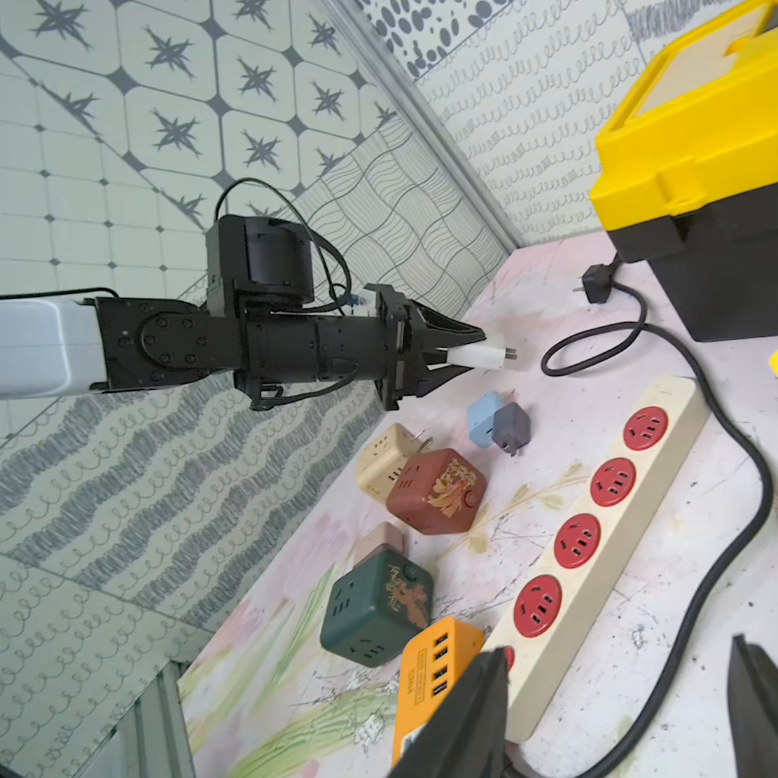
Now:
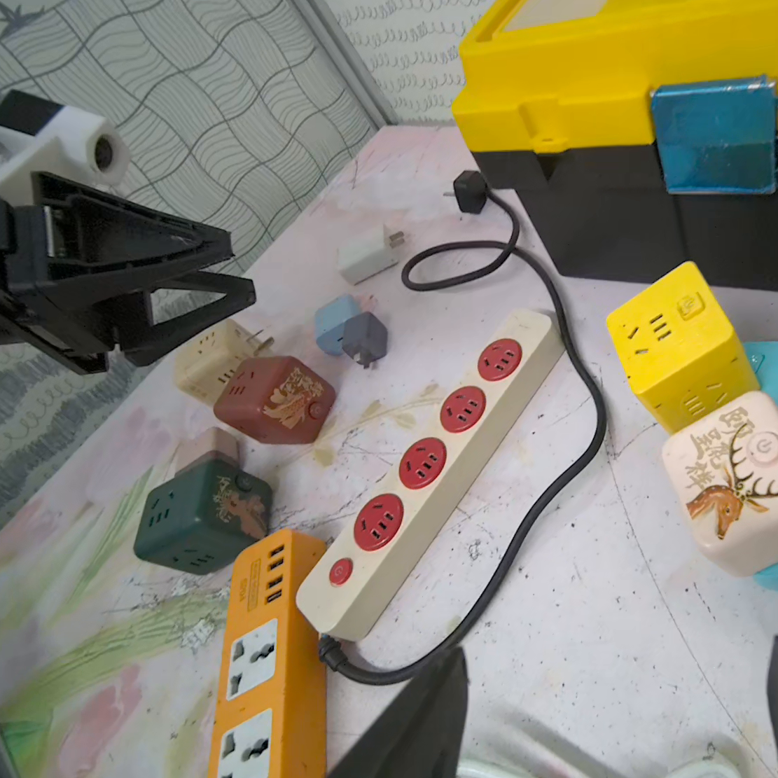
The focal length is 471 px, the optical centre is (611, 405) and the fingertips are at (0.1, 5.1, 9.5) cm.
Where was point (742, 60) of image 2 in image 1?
out of view
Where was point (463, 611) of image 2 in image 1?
[634, 711]
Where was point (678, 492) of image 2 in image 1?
out of view
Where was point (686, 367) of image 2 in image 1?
out of view
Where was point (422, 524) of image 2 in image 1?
[582, 606]
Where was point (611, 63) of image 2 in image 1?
[749, 109]
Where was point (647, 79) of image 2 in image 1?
out of view
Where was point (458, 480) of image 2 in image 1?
[615, 556]
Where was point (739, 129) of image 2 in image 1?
out of view
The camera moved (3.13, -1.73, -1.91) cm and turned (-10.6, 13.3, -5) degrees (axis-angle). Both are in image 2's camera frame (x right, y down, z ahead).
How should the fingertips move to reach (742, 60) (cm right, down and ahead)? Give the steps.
Match in image 1: out of view, so can't triangulate
Estimated depth ≈ 22.4 cm
Right of the camera ≈ 6.3 cm
Down from the camera ≈ -15.3 cm
Offset = (right, down, depth) - fingertips = (6.3, -15.3, 22.4) - (0.1, 5.1, 9.5) = (6.2, -20.4, 12.9) cm
Is that point where the fingertips would close? no
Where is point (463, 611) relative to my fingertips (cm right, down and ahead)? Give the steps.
Match in image 1: (634, 711)
Lens distortion: small
With the camera's turn undone = (634, 711) rotated by (10.6, -13.3, 5) degrees = (505, 600)
Shift in x = 505 - 463 = 42 px
Pixels from centre = 505 - 611 = -106 px
Depth = (focal length * move right - pixels from centre * move ahead) / shift = (471 * 3.13 - (-106) * (-1.91)) / 42 = (1474.23 - 202.46) / 42 = 1271.77 / 42 = 30.3 cm
Right of the camera ≈ -9.5 cm
Down from the camera ≈ 12.4 cm
Offset = (right, down, depth) - fingertips = (-9.5, 12.4, 30.3) - (0.1, 5.1, 9.5) = (-9.6, 7.3, 20.8) cm
Is that point where the fingertips would close? no
